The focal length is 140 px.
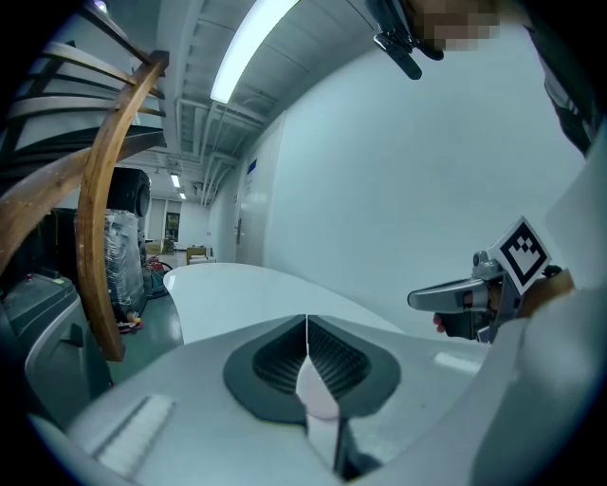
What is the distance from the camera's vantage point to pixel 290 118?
3.099ft

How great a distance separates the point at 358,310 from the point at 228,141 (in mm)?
2690

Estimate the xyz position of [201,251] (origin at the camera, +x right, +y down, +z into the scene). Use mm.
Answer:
(-3008, 203, 3644)

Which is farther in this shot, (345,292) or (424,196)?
(345,292)

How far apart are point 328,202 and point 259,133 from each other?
161.5 centimetres

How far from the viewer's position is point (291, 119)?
0.932 meters

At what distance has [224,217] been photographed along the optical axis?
8.370ft

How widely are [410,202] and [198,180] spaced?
422.3 cm

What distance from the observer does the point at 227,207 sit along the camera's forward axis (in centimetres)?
239.0

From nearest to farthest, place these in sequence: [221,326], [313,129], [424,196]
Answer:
[221,326] → [424,196] → [313,129]

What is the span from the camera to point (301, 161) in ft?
2.645

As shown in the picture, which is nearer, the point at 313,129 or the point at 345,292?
the point at 345,292

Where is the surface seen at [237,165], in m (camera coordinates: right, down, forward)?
(-1.144, -1.329, 2.124)

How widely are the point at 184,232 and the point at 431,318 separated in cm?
467.0

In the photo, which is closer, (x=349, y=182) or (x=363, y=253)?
(x=363, y=253)

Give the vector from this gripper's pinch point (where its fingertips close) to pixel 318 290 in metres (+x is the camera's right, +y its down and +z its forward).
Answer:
(0.046, 0.142, 0.470)

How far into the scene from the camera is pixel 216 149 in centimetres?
188.5

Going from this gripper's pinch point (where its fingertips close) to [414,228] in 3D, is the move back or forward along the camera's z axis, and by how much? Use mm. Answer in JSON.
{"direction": "forward", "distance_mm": 262}

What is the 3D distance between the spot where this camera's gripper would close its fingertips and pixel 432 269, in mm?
416

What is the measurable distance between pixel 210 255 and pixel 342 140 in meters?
4.378

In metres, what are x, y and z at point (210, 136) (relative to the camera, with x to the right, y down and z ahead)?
(-1.449, -1.647, 1.644)

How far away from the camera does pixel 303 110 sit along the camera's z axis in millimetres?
826

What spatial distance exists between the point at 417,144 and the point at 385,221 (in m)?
0.290

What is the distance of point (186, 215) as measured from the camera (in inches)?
124.16

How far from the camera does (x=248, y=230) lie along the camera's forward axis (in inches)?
55.89

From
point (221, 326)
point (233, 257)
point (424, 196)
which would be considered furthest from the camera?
point (233, 257)

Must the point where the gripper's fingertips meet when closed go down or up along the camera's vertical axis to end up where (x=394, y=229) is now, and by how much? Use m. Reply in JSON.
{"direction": "up", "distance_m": 0.102}
